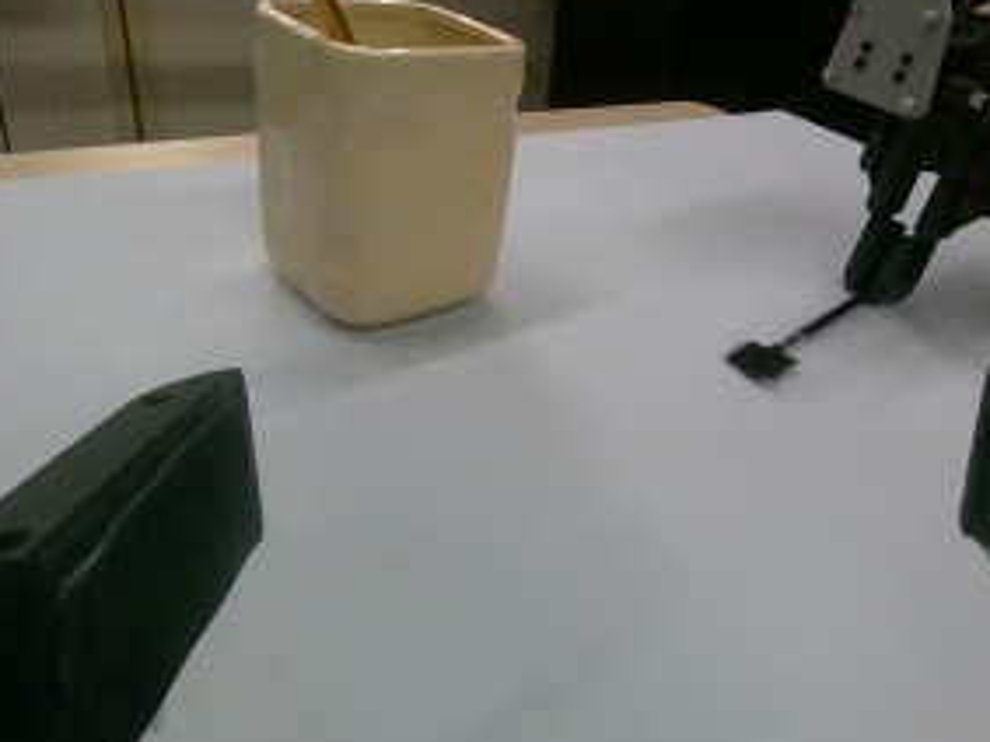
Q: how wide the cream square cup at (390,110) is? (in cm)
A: 9.9cm
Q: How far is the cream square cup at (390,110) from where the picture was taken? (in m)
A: 0.254m
